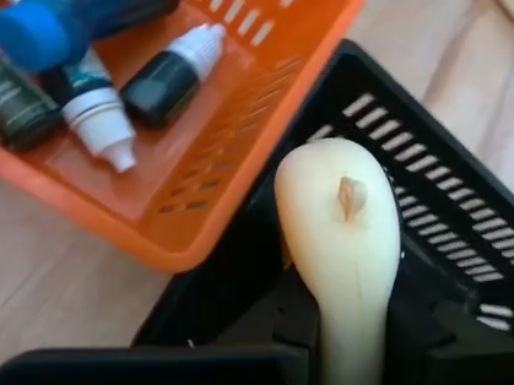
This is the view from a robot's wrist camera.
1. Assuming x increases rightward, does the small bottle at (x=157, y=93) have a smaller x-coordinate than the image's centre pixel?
Yes.
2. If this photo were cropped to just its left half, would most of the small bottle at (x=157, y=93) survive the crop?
Yes.
